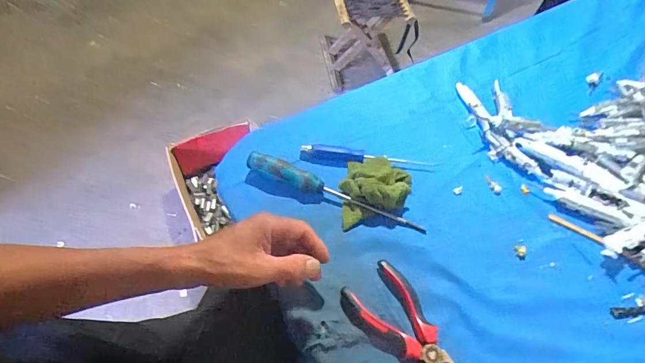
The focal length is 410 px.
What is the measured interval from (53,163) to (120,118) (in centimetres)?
26.1

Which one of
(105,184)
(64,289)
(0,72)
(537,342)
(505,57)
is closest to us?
(64,289)

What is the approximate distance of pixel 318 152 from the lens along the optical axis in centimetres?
58.5

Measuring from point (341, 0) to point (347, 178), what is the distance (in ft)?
3.46

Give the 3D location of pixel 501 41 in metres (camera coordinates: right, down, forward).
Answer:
(0.337, -0.264, 0.763)

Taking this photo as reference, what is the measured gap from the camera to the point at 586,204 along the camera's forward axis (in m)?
0.55

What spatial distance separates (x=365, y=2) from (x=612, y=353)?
1.27m

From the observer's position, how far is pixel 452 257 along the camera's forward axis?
0.50m

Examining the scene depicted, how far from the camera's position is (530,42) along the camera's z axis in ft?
2.52

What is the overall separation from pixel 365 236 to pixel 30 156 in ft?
4.32

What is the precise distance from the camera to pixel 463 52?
2.462ft

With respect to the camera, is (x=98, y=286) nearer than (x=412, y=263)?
Yes

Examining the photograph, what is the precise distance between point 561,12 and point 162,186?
1.13 m

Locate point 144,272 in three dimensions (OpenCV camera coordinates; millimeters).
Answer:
(-170, 87, 387)

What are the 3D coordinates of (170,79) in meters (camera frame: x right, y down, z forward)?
(-0.566, -0.378, 1.509)

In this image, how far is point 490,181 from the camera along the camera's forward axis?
58.0 centimetres

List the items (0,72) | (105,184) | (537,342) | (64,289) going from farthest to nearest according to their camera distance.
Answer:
(0,72), (105,184), (537,342), (64,289)

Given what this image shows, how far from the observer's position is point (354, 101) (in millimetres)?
657

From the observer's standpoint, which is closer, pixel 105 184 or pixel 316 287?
pixel 316 287

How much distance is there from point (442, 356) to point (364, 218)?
0.18 meters

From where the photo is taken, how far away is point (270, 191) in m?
0.55

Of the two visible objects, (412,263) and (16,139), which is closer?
(412,263)

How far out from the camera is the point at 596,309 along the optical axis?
0.48 meters
